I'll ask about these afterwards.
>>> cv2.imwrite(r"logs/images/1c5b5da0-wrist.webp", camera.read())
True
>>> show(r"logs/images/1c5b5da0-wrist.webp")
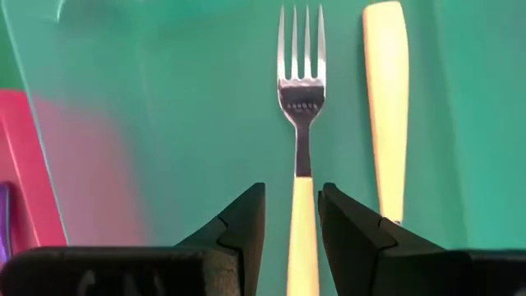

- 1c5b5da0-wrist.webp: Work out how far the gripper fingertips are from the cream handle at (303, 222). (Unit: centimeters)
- Looks like 3.6 centimeters.
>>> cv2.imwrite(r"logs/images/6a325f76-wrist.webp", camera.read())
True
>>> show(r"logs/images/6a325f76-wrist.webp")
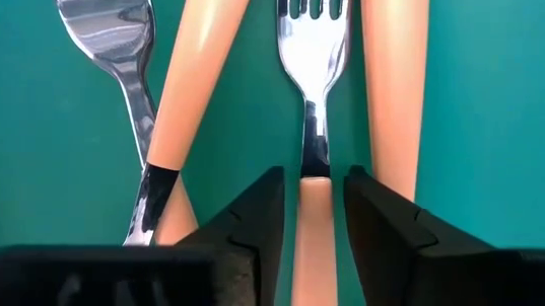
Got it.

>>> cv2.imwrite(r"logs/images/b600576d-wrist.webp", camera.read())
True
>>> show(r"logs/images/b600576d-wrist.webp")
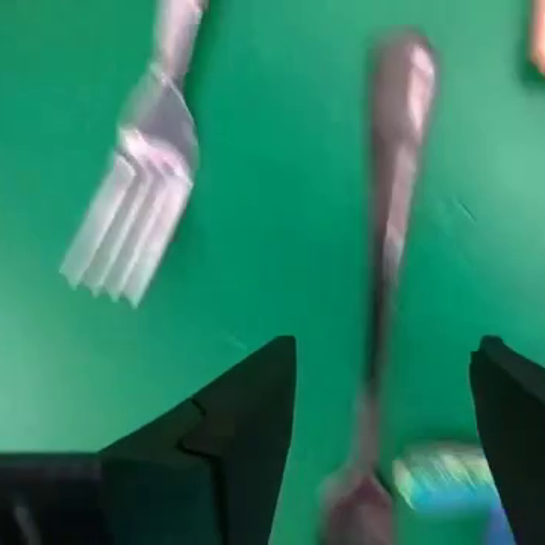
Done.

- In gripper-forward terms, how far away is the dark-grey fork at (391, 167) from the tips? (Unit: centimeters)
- Roughly 5.1 centimeters.
